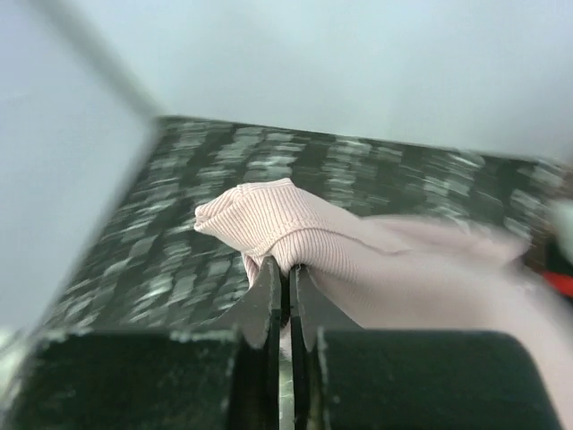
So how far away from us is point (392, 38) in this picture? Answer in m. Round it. 0.48 meters
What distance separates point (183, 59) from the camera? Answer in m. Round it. 0.68 meters
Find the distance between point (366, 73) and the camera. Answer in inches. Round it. 22 inches
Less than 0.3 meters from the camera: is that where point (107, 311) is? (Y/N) N
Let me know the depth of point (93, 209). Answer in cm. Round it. 83 centimeters
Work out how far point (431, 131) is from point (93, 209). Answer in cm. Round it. 77 centimeters
